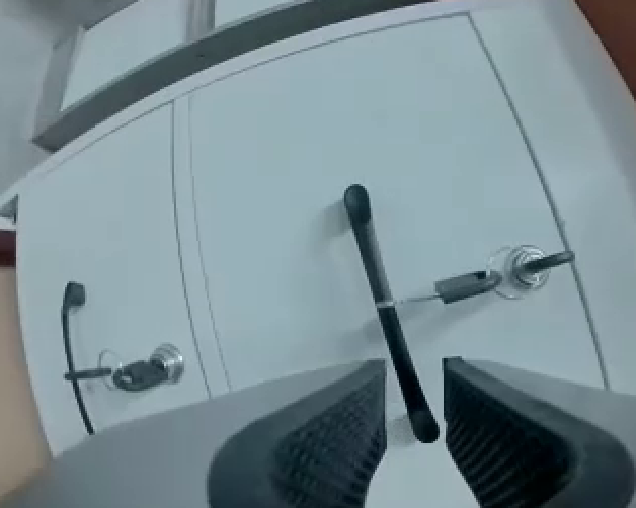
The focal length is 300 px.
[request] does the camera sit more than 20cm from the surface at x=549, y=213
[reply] No
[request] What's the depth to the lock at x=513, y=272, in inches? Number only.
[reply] 4.6
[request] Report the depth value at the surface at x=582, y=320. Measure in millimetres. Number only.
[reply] 105
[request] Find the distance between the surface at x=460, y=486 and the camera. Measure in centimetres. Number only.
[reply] 11.8
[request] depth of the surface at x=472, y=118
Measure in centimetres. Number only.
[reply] 12.6
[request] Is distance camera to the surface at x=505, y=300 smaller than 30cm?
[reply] Yes
